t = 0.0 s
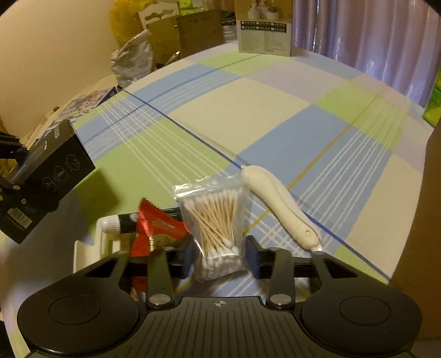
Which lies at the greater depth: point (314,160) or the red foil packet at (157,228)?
point (314,160)
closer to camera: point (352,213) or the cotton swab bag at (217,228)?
the cotton swab bag at (217,228)
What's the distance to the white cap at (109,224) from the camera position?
16 centimetres
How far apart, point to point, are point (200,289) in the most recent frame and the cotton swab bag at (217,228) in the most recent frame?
5 centimetres
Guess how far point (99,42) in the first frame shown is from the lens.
104 centimetres
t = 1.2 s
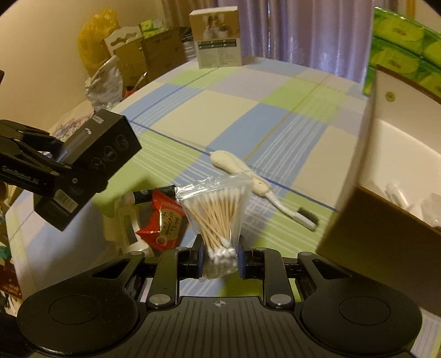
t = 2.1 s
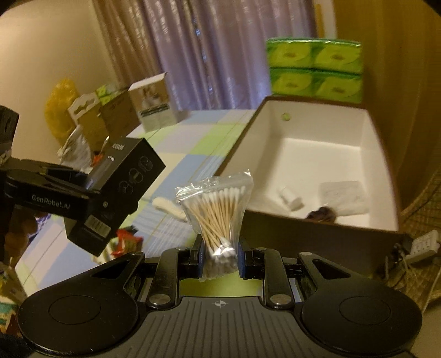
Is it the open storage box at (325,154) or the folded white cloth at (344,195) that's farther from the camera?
the open storage box
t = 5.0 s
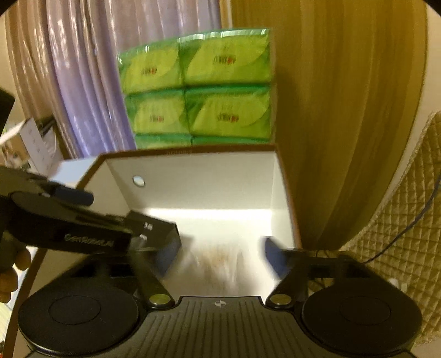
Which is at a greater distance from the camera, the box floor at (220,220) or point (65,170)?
point (65,170)
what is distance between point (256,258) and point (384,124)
47 centimetres
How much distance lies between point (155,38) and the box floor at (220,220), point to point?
117 centimetres
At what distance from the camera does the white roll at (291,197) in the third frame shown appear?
34 centimetres
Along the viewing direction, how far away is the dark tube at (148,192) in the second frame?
24 centimetres
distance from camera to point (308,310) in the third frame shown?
5 centimetres
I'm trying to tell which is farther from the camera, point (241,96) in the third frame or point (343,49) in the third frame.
point (241,96) in the third frame
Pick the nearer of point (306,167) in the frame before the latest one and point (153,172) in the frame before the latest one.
point (153,172) in the frame before the latest one
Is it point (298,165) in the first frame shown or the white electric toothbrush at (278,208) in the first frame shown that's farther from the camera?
point (298,165) in the first frame shown
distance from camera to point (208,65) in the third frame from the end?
54 centimetres
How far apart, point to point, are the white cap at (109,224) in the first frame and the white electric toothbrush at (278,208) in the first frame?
15 centimetres
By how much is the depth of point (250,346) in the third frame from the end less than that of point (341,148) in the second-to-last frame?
40 centimetres
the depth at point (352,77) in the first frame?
34 centimetres
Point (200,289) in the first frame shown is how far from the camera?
15 centimetres
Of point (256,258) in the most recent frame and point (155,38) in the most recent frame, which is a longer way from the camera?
point (155,38) in the most recent frame
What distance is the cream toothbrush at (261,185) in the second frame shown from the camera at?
25 centimetres
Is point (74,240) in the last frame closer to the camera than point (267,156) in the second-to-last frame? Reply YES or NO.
YES
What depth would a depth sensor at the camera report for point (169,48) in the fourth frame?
25 centimetres
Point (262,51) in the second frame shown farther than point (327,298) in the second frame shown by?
116 centimetres
